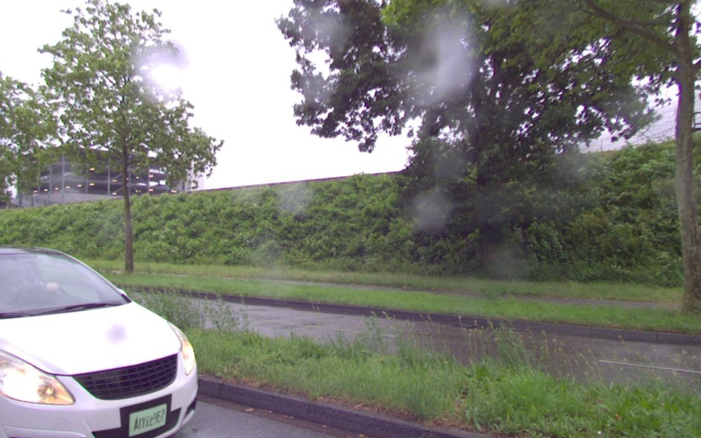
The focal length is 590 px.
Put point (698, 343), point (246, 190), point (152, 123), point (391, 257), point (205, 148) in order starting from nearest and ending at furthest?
point (698, 343)
point (152, 123)
point (205, 148)
point (391, 257)
point (246, 190)

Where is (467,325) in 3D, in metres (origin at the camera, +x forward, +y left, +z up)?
(12.31, -2.30, -2.09)

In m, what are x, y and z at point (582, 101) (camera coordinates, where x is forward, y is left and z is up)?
(20.79, -7.54, 3.78)

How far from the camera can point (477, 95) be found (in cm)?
2070

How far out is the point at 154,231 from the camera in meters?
42.8

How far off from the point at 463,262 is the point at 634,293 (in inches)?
374

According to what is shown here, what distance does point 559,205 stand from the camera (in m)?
24.3

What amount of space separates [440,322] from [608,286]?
11.2 meters

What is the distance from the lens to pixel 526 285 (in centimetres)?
2143

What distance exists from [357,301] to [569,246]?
13.4 metres

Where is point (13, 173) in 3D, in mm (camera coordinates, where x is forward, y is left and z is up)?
(31317, 18937, 2493)

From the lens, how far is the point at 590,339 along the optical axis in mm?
11224

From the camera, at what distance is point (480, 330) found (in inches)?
453

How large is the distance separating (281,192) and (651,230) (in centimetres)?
2378

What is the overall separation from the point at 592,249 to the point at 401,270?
7.73 m

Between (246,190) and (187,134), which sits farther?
(246,190)

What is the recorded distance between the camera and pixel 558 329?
37.7 feet

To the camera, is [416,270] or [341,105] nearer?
[341,105]

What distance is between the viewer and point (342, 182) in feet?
127

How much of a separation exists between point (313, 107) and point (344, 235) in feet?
33.2

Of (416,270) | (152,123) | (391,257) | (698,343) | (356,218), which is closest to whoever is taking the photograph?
(698,343)

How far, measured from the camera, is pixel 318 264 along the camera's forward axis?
31505 mm
